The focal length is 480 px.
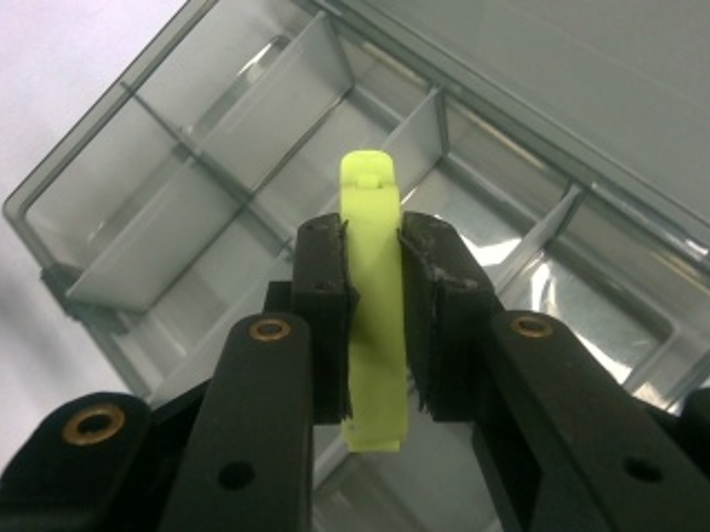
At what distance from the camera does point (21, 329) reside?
0.208 meters

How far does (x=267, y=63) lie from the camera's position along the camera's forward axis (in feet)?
0.684

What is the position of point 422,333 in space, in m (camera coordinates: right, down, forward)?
(0.012, 0.012, 0.084)

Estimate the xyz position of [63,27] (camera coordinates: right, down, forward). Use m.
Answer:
(-0.155, -0.127, 0.248)

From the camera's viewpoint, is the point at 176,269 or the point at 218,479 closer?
the point at 218,479

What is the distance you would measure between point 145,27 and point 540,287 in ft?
0.717

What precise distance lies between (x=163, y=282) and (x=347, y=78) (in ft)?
0.353

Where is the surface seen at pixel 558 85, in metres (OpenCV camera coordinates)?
(0.073, -0.065, 0.176)

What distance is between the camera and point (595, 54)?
17.5 cm

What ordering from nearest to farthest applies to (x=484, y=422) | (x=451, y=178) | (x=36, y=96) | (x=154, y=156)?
(x=484, y=422) < (x=451, y=178) < (x=154, y=156) < (x=36, y=96)

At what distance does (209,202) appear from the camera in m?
0.175

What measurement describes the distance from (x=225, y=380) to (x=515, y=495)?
0.141 feet

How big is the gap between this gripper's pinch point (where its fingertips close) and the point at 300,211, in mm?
85

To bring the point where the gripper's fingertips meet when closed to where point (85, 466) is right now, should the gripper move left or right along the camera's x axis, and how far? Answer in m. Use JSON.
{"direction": "left", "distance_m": 0.034}

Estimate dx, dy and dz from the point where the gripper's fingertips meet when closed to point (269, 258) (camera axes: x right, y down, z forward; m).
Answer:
(-0.038, -0.012, 0.074)

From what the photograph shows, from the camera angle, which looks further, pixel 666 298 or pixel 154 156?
pixel 154 156

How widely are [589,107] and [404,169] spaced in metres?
0.070

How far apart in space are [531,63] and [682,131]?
56 mm

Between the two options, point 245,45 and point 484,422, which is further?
point 245,45

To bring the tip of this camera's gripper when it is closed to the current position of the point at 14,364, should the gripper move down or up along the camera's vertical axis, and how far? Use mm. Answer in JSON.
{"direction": "down", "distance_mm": 35}

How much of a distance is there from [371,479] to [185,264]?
0.107m

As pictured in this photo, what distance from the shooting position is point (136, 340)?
0.191 m

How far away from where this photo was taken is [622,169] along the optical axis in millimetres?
163

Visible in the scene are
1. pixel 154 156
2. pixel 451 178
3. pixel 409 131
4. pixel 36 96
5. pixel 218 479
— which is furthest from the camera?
pixel 36 96

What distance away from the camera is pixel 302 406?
0.058 m

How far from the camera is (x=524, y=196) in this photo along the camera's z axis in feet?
0.551

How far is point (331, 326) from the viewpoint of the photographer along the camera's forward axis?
7.6 centimetres
